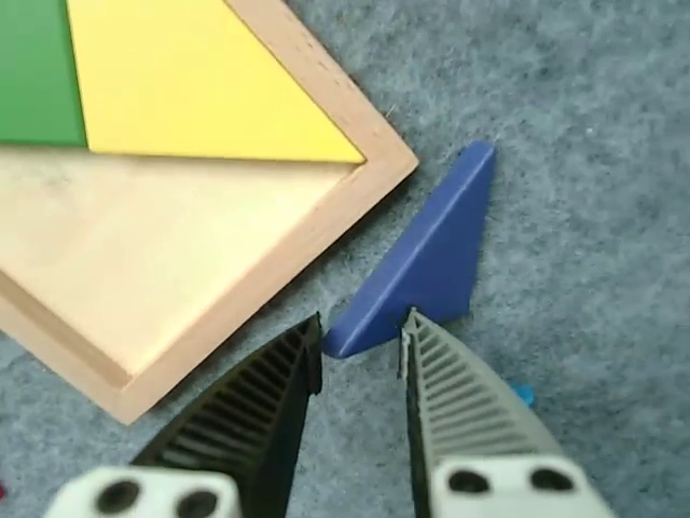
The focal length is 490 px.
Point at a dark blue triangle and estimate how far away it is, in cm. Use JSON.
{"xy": [427, 272], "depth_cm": 12.1}
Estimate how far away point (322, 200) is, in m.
0.12
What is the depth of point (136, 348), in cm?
14.4
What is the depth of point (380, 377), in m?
0.15
